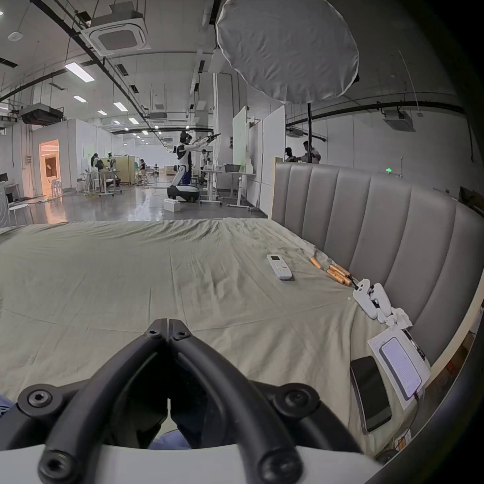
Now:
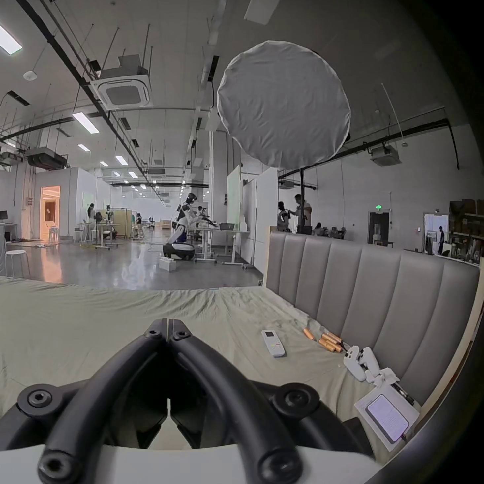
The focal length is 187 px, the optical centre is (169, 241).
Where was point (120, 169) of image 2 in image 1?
[120, 117]
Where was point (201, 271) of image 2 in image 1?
[206, 212]
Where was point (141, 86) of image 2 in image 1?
[136, 30]
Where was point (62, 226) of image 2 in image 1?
[64, 179]
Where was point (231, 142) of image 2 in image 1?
[236, 85]
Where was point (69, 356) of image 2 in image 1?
[66, 280]
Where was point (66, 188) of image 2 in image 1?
[65, 141]
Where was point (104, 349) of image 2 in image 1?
[102, 270]
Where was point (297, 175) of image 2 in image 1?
[305, 124]
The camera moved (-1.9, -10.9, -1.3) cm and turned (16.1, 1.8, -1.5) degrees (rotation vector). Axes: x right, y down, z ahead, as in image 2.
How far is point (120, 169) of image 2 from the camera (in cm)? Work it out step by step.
Match in image 1: (120, 117)
Lens distortion: too large to triangulate
Depth ≈ 732.3 cm
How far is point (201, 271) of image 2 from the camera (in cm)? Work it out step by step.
Match in image 1: (206, 212)
Lens distortion: small
Corrected for the turn = (206, 212) rotated by (-16.1, -1.8, 1.5) degrees = (200, 266)
Shift in y = 266 - 271 = -5 px, too small to triangulate
Depth ≈ 334.7 cm
